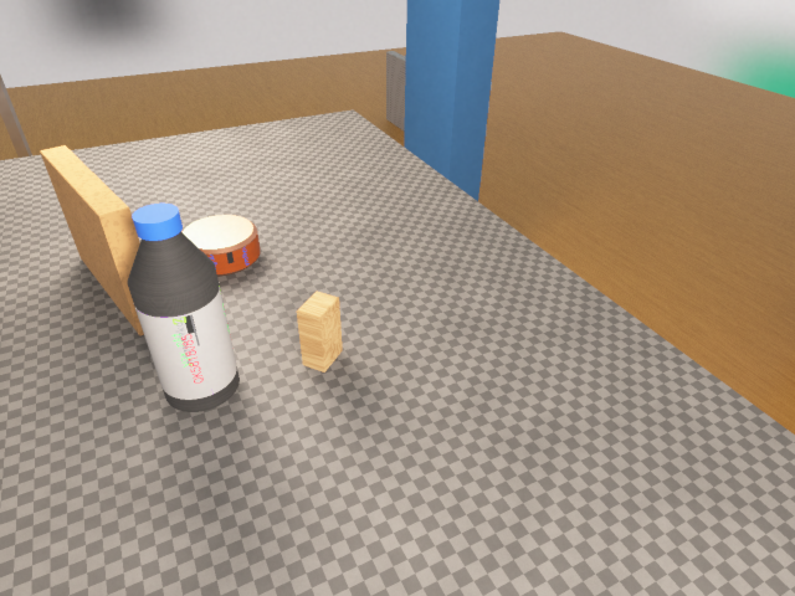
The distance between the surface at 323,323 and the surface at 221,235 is 22.0 cm.
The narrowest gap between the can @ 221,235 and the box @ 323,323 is 15.6 cm.
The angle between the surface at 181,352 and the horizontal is 90 degrees.
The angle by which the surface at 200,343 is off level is 90 degrees.
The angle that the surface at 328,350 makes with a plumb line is 1 degree.
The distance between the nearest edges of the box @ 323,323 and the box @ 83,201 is 15.1 cm.
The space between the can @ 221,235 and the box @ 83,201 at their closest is 5.9 cm.
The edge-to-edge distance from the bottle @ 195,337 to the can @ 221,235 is 13.4 cm.
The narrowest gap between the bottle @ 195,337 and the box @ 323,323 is 5.5 cm.
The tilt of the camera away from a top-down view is 54 degrees.
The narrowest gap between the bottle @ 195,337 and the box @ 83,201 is 6.7 cm.
